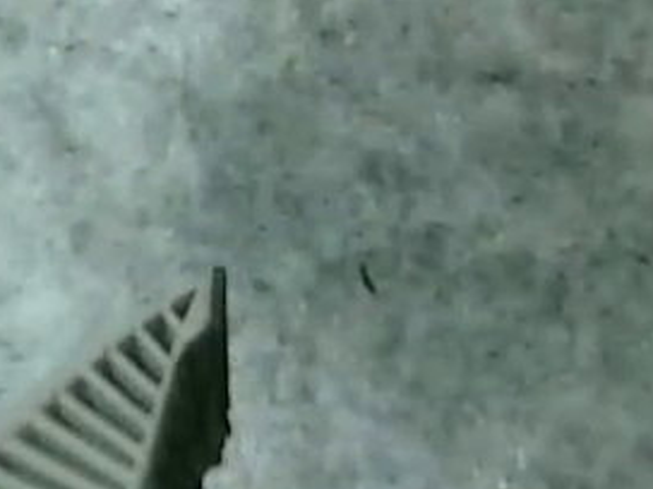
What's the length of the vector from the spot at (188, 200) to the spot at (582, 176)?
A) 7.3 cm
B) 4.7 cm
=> B
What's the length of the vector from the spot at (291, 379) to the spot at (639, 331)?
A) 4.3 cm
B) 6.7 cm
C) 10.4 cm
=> A
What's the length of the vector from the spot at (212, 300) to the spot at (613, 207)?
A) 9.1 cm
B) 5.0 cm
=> B
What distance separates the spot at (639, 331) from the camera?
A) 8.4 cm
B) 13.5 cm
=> B
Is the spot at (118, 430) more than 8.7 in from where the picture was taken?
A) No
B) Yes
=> A
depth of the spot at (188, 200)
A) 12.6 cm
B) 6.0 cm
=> A
